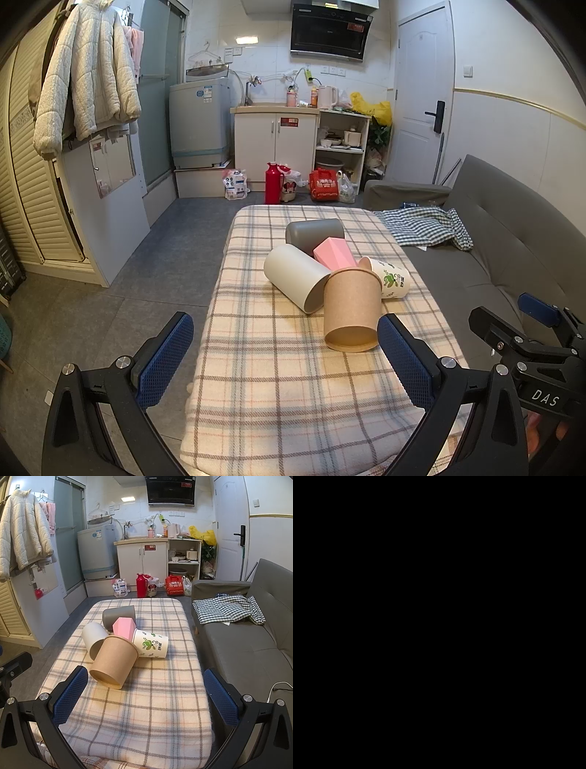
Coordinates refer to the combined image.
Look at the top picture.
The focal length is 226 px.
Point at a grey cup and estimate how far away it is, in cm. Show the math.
Location: (315, 233)
Opposite edges: (285, 240), (344, 235)
Span in pixels = sqrt((344 - 285)**2 + (240 - 235)**2) = 59 px
Physical span ~ 11.4 cm
Distance from the camera = focal length * physical span / span in pixels = 226 * 11.4 / 59 = 43.7 cm
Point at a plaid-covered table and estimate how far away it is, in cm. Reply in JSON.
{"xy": [278, 403], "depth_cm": 21.9}
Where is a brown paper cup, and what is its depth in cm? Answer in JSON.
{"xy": [352, 311], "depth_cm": 25.0}
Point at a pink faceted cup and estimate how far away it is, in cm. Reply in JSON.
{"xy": [333, 253], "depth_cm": 36.5}
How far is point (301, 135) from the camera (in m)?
1.757
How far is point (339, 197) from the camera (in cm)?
191.7
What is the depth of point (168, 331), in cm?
8.5
